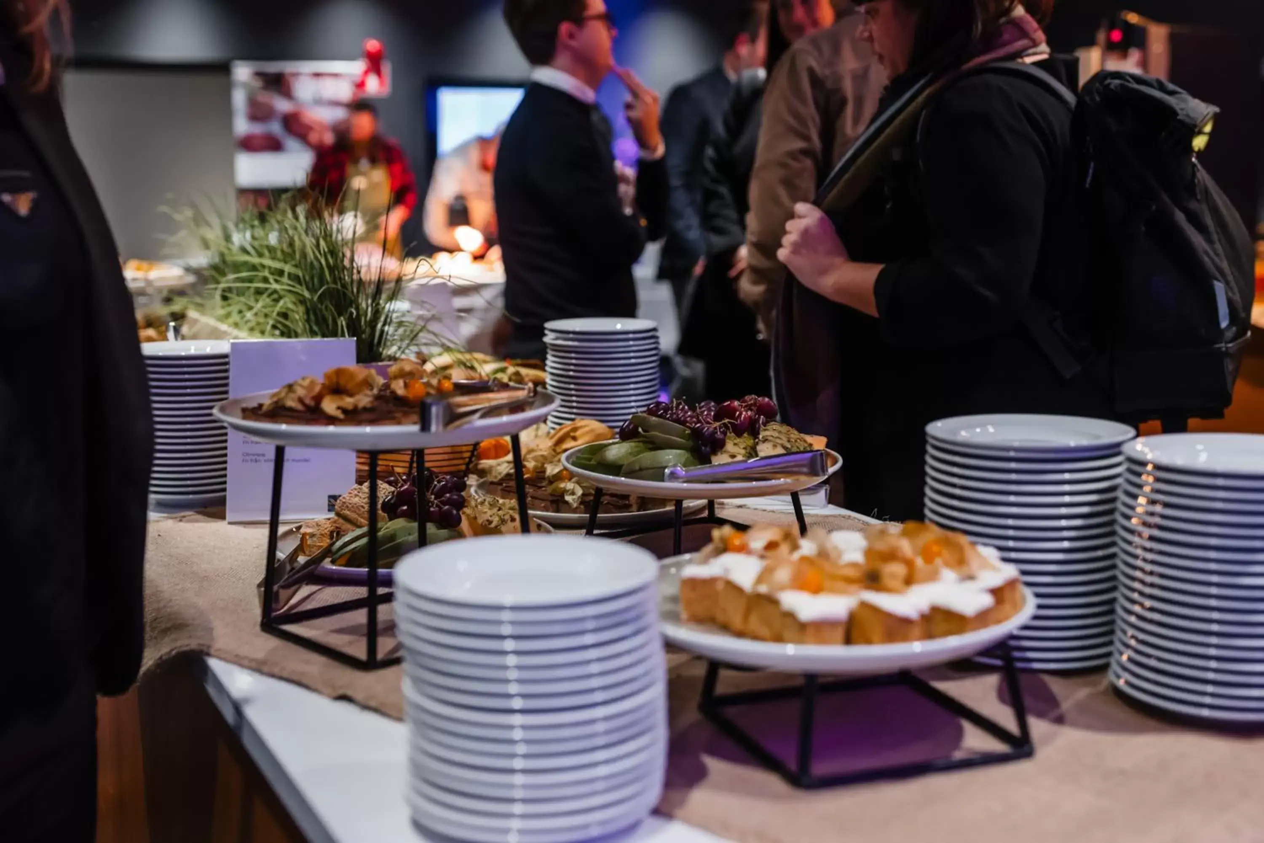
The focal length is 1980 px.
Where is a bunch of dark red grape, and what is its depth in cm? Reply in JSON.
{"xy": [711, 420], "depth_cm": 229.0}
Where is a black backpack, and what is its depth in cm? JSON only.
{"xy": [1153, 249], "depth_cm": 254.4}
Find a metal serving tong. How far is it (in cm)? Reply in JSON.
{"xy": [753, 469], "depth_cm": 211.2}
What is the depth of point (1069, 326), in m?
2.634
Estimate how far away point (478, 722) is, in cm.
161.6
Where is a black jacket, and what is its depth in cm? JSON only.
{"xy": [961, 282], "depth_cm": 251.1}
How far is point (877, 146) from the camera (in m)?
2.729
